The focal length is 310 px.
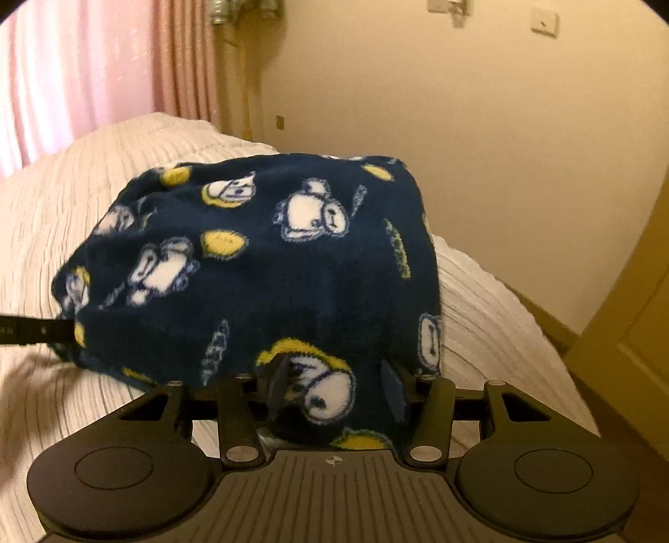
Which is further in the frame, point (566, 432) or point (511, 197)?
point (511, 197)

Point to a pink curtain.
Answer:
(82, 75)

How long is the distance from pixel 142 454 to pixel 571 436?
9.6 centimetres

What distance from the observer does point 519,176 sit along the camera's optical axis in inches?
32.12

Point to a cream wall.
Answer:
(459, 124)

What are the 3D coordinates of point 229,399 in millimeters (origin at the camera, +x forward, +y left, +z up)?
(79, 30, -31)

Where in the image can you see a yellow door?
(635, 343)

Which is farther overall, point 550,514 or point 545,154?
point 545,154

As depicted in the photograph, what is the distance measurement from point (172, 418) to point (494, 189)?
1080mm

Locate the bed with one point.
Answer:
[502, 316]

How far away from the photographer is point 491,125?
80.4cm

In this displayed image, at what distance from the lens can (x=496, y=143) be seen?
824 mm

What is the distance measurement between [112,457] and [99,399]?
0.16 meters

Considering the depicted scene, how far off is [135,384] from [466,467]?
0.622 ft

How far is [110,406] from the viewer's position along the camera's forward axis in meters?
0.15

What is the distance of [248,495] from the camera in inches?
1.76

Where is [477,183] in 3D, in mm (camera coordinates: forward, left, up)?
(947, -482, 361)

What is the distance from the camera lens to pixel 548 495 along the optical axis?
3.8cm

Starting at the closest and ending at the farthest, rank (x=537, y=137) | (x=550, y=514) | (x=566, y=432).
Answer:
1. (x=550, y=514)
2. (x=566, y=432)
3. (x=537, y=137)

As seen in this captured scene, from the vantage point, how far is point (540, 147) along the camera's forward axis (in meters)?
0.72

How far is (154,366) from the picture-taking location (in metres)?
0.15
